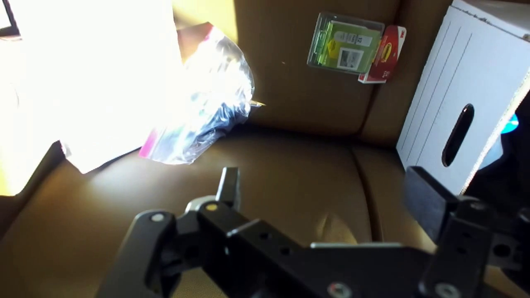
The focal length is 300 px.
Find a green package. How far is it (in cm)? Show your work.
Position in the image: (347, 45)
Endpoints: (312, 38), (377, 50)
Size in the image = sqrt((377 - 312)^2 + (50 - 38)^2) = 66 px
Actual size ≈ 12.4 cm
Depth = focal length * actual size / size in the image = 300 * 12.4 / 66 = 56.4 cm
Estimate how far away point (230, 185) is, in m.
0.136
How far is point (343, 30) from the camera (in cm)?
54.2
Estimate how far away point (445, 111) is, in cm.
49.1
